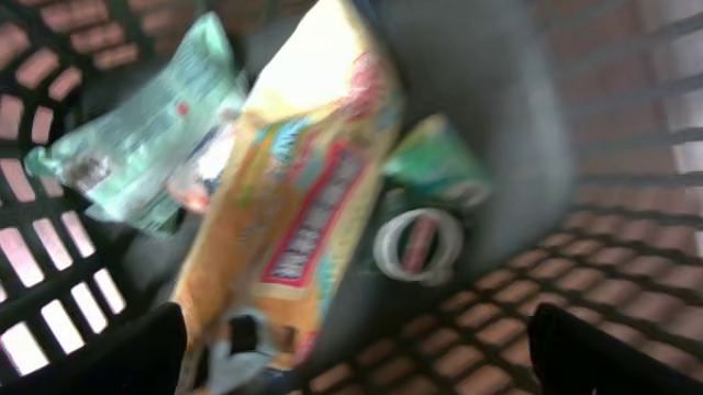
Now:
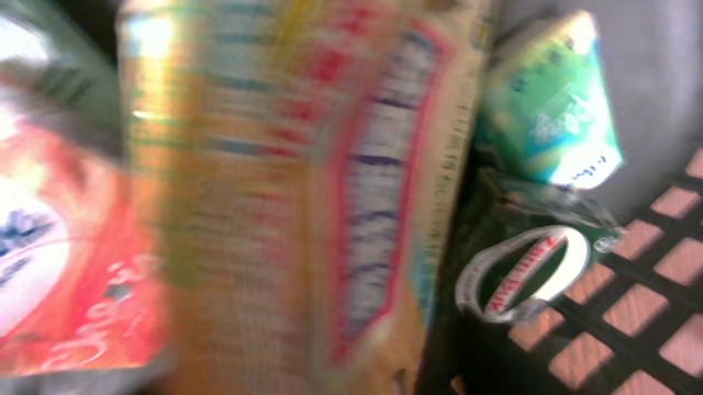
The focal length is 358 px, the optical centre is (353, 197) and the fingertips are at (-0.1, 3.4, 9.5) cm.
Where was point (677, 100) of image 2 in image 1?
[553, 182]
